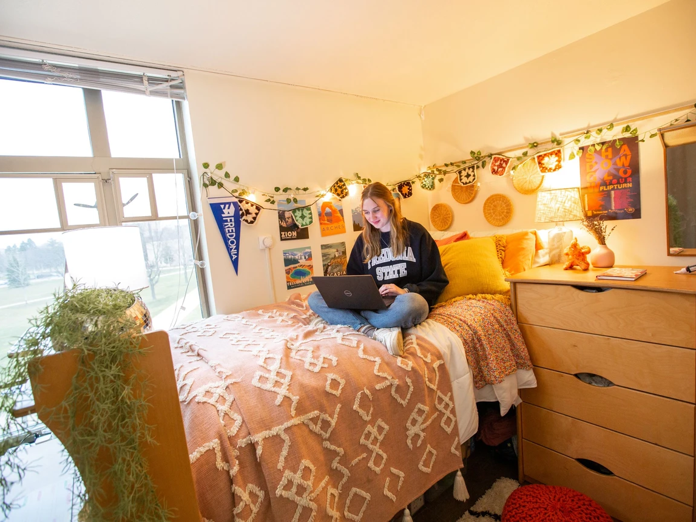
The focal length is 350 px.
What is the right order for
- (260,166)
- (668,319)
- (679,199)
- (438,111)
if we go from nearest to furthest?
(668,319) → (679,199) → (260,166) → (438,111)

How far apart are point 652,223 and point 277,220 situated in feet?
7.49

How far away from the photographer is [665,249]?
6.17 feet

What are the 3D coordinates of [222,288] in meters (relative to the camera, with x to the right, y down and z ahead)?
(-0.81, 0.18, 2.27)

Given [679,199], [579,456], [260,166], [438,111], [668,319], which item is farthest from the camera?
[438,111]

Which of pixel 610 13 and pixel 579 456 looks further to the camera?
pixel 610 13

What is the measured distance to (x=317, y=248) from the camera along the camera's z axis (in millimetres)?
2669

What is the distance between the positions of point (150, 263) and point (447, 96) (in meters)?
2.61

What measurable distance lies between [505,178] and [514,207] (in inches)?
9.1

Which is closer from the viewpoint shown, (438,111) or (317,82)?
(317,82)

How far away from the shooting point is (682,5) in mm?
1736

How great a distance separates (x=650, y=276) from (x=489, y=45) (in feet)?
5.24

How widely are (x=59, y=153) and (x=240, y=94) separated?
108cm

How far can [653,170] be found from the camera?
189cm

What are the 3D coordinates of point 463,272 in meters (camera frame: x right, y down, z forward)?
(0.65, 0.07, 1.94)

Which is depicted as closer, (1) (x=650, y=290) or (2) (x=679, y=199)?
(1) (x=650, y=290)

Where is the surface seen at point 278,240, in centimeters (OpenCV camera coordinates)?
(-49, -15, 249)

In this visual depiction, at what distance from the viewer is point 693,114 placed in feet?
5.72

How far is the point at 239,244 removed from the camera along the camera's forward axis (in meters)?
2.33

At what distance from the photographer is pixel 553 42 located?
7.04 ft

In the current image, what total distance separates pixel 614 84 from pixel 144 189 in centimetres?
288

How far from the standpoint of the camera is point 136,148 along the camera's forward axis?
2.19 m

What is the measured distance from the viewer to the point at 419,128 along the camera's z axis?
3.20 metres
